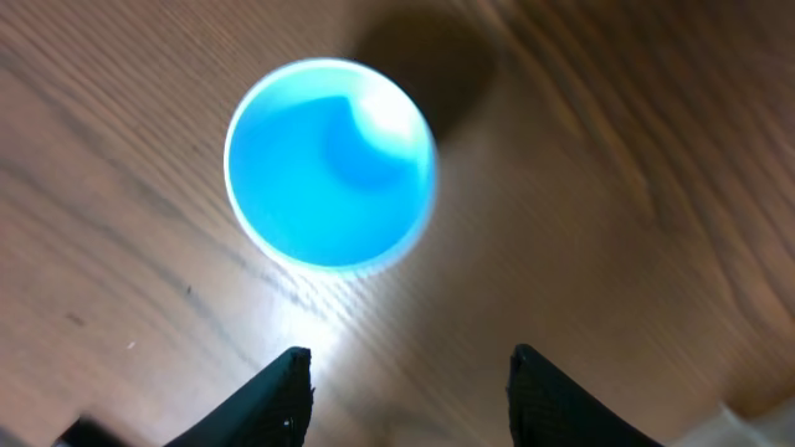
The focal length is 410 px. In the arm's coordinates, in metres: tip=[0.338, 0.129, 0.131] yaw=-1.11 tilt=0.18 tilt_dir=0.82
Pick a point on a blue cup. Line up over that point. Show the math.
Blue cup: at (329, 155)
Going straight down, the gripper lands at: (415, 212)
Gap right in the picture: about -0.046 m
Gap up in the picture: about 0.033 m
Picture right, in the arm's axes = (cos(yaw), sin(yaw)) = (cos(-1.11), sin(-1.11)) = (0.445, -0.896)
Picture up, in the arm's axes = (-sin(yaw), cos(yaw)) = (0.896, 0.445)
Move = gap right * picture right + gap up * picture up = -0.046 * (0.445, -0.896) + 0.033 * (0.896, 0.445) = (0.009, 0.056) m
Target = tip + move = (0.338, 0.129) + (0.009, 0.056) = (0.347, 0.185) m
Length of the move = sqrt(0.009^2 + 0.056^2) = 0.057 m
Lined up before moving (within 0.02 m)? 0.057 >= 0.02, so no
